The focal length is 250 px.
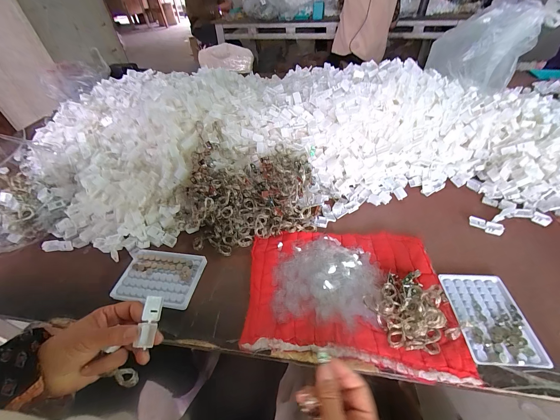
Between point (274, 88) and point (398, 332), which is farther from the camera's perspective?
point (274, 88)

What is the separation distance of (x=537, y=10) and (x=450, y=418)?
1136 millimetres

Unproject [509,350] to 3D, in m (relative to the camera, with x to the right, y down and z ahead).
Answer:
(0.300, 0.184, 0.333)

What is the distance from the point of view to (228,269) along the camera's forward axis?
45.2 centimetres

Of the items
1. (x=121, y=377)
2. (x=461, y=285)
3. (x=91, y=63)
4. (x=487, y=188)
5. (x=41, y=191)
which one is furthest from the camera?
(x=91, y=63)

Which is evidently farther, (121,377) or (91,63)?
(91,63)

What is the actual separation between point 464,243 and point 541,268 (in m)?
0.111

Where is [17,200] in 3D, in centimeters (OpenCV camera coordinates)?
(-48.8, -1.8, 47.3)

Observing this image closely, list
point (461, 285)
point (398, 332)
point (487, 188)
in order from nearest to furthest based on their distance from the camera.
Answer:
point (398, 332) < point (461, 285) < point (487, 188)

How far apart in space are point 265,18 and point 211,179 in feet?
8.360

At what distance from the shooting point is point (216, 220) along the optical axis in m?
0.482

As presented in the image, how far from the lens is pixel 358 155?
56.9 cm

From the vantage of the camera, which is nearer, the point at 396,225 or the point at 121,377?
the point at 121,377

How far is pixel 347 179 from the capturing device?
561mm

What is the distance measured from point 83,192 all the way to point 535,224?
2.906 ft

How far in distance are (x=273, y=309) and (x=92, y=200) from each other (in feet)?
1.331

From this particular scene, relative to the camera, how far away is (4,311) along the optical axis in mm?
419

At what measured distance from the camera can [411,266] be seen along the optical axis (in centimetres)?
43.1

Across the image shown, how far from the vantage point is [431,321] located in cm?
33.7

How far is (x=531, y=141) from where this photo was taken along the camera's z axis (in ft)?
1.844

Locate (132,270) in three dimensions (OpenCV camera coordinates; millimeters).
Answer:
(-255, 104, 439)

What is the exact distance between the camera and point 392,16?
1.909 metres

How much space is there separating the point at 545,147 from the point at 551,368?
18.17 inches
